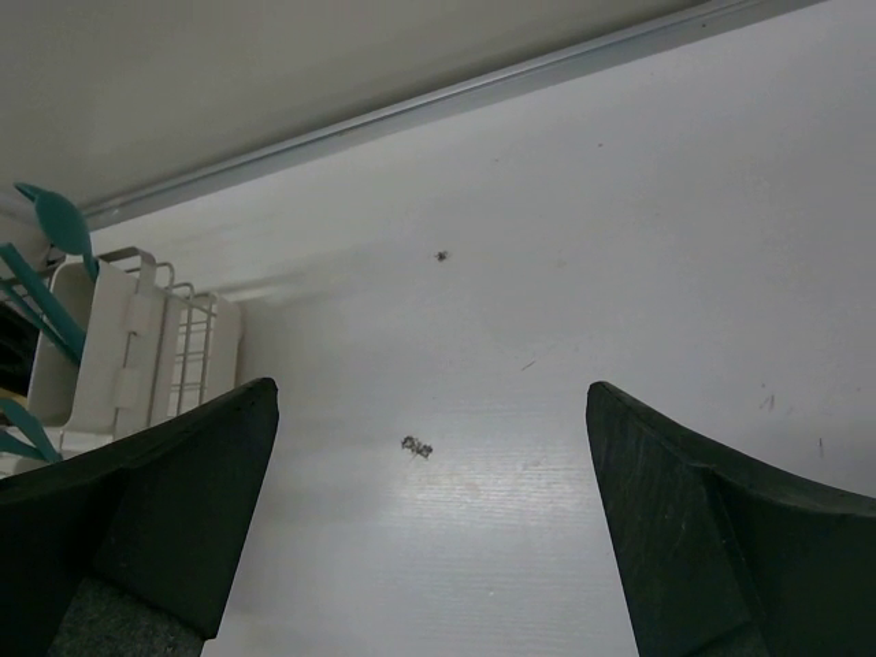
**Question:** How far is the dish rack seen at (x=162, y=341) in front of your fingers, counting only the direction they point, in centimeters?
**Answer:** 19.4 cm.

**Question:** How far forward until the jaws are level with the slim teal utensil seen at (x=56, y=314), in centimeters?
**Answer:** 15.3 cm.

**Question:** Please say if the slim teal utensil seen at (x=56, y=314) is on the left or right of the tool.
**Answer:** Left.

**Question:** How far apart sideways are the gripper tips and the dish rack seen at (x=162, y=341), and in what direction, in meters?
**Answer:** Left by 0.237 m.

